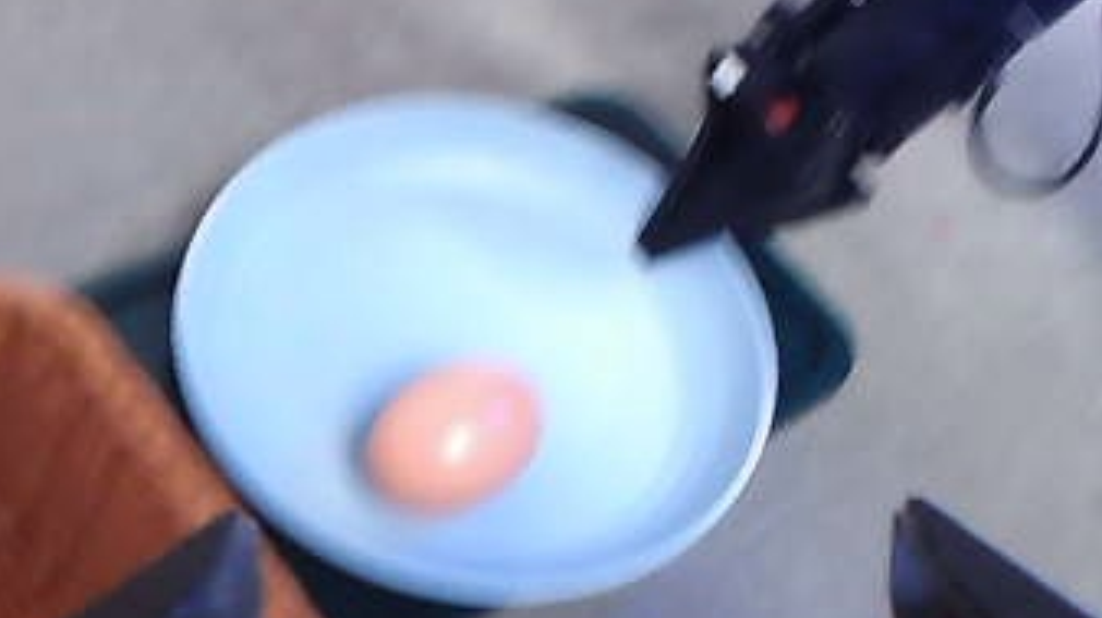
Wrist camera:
If you wanted to hide one of these under the other, which would go on top, the egg at column 452, row 439 or the plate at column 492, row 223? the plate
Which would use up less space in a suitcase: the egg at column 452, row 439 or the plate at column 492, row 223? the egg
